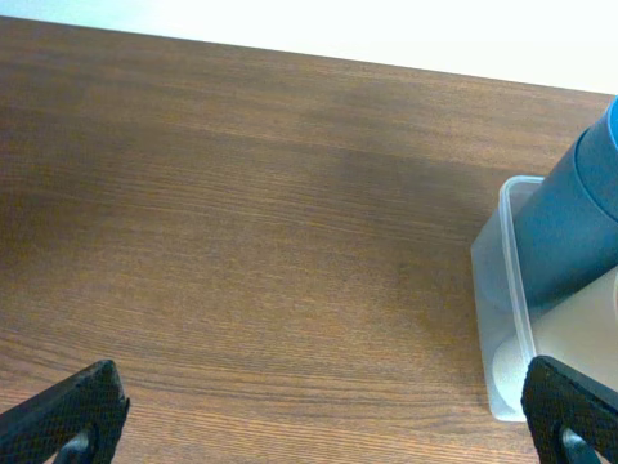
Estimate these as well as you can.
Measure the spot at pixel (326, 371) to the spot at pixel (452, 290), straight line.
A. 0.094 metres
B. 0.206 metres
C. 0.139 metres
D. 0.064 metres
C.
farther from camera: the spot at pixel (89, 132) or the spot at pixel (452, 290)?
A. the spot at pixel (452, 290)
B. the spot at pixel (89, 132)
B.
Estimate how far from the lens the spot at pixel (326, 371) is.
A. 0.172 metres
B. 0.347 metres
B.
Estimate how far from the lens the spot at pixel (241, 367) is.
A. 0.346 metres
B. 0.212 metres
A.
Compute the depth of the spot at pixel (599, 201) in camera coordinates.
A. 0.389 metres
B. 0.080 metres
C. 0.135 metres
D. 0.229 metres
D.
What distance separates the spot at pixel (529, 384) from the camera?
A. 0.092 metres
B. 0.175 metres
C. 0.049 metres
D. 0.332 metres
A.
